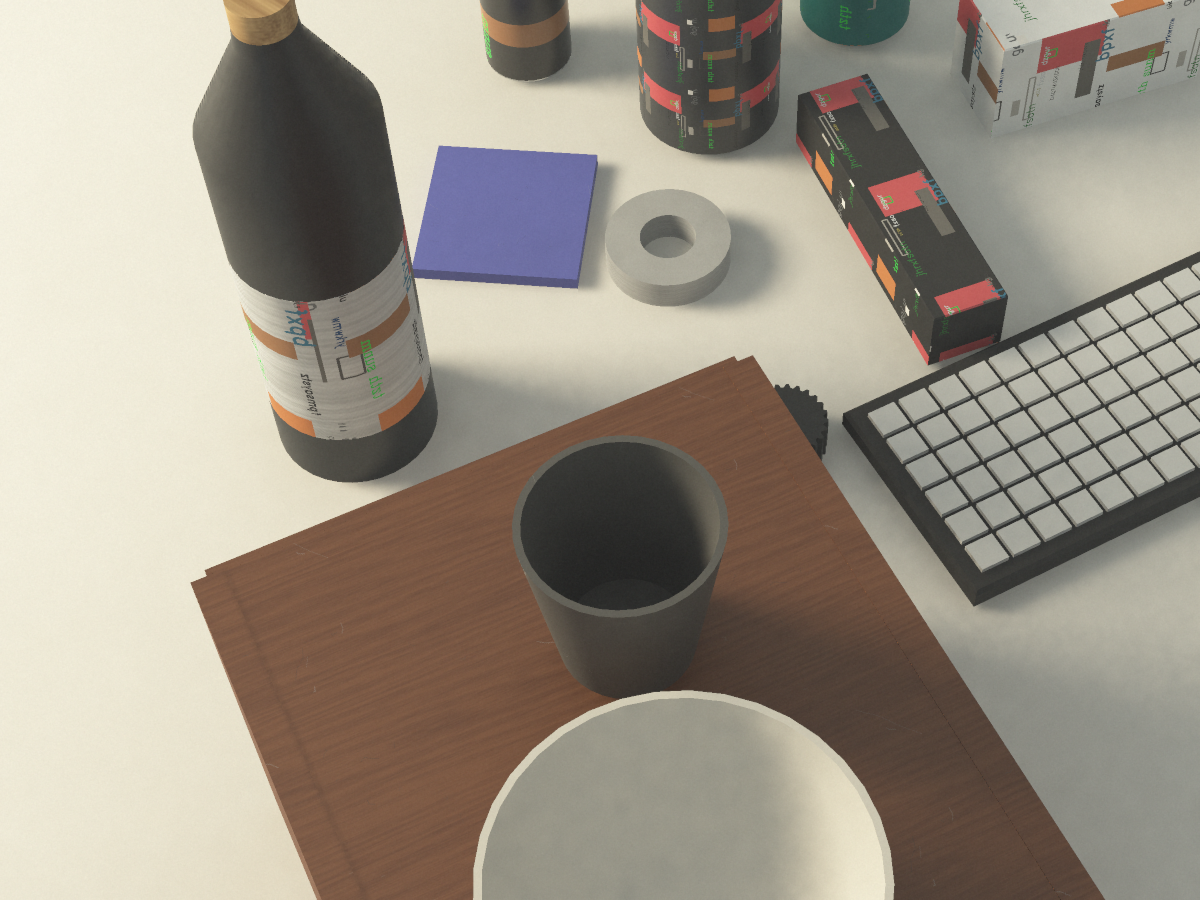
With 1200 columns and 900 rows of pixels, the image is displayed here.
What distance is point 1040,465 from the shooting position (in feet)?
3.62

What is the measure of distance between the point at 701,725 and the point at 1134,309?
0.50 m

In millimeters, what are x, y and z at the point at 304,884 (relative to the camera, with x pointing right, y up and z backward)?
(-141, -207, -1008)

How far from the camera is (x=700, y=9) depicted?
115.9 cm

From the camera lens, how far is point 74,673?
3.541 ft

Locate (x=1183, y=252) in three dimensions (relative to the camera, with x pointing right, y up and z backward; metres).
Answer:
(0.331, 0.112, -1.203)

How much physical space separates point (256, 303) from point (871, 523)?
1.107 feet

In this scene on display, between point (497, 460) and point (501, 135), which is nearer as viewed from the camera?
point (497, 460)

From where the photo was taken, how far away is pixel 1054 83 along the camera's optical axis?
1238 mm

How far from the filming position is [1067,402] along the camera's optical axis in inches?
44.36

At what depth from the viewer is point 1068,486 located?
1096mm

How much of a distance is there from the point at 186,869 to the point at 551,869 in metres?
0.31

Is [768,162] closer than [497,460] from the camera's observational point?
No

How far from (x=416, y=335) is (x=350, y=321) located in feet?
0.21

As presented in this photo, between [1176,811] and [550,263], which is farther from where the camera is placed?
[550,263]

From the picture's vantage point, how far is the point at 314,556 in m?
0.87

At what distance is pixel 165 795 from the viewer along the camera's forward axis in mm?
1038
